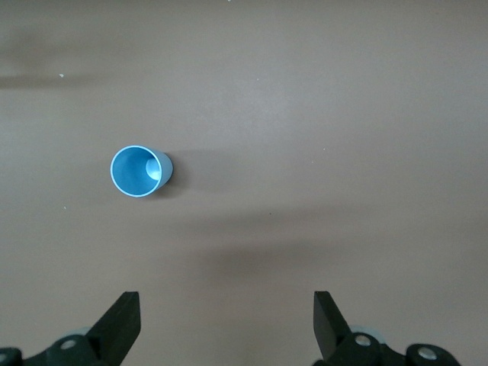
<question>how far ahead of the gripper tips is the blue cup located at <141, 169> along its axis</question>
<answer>37 centimeters</answer>
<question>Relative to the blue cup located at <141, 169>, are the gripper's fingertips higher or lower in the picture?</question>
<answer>lower</answer>
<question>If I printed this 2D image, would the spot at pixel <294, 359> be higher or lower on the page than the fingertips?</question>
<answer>lower</answer>
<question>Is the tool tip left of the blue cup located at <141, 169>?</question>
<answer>no</answer>
